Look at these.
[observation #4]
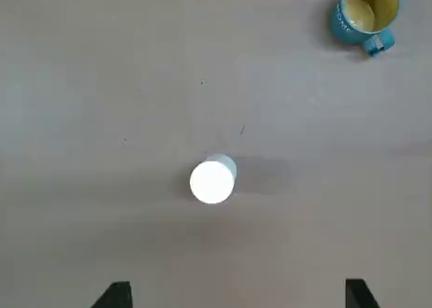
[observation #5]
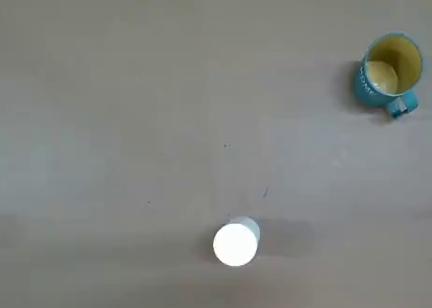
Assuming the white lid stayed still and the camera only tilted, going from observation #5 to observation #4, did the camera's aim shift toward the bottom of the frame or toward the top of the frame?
Toward the bottom of the frame
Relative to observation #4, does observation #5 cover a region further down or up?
Up
